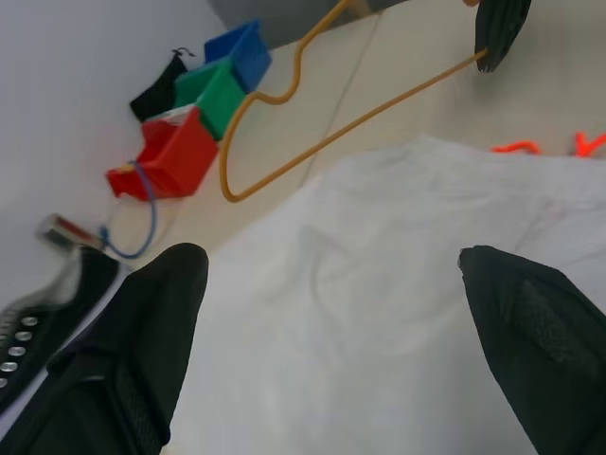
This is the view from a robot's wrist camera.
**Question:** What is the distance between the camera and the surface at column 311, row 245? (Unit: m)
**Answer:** 0.341 meters

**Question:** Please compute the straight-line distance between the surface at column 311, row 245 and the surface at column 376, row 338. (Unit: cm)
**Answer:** 11.2 centimeters

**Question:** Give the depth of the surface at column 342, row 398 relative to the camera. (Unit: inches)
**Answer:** 9.7 inches

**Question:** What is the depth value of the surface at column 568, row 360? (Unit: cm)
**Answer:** 6.3 centimeters

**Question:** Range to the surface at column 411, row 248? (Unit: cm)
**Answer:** 28.1 centimeters

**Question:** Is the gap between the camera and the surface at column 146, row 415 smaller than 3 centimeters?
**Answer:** no

